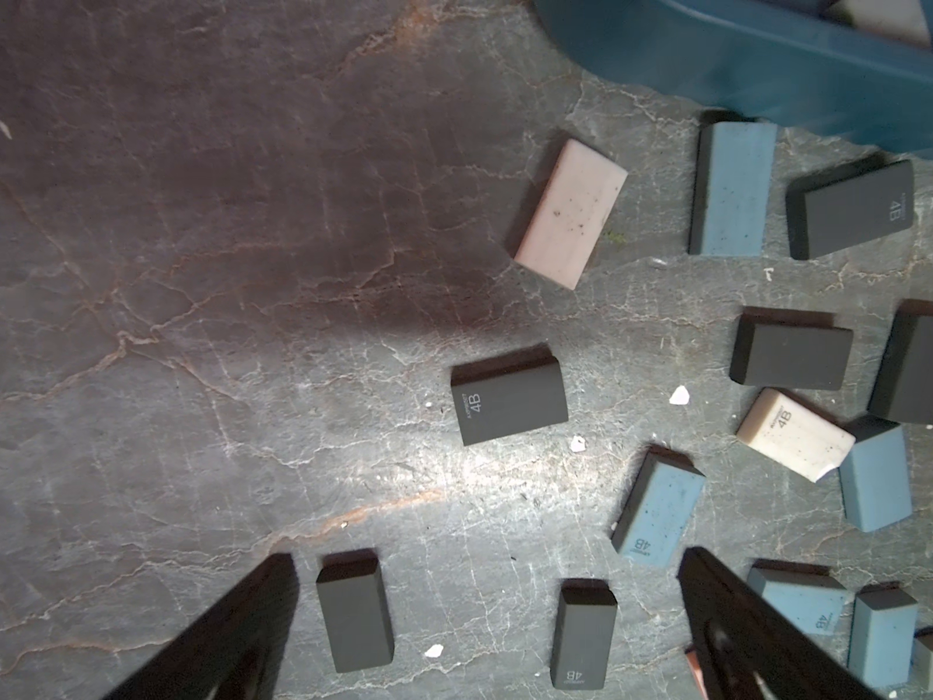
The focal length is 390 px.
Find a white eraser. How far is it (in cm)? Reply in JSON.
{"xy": [785, 431], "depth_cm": 16.8}
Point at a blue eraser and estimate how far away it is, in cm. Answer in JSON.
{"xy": [738, 144], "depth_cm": 14.3}
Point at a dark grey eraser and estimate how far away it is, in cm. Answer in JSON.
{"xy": [586, 606], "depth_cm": 17.7}
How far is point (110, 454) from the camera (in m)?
0.16
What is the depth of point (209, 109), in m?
0.14
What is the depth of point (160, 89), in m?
0.13
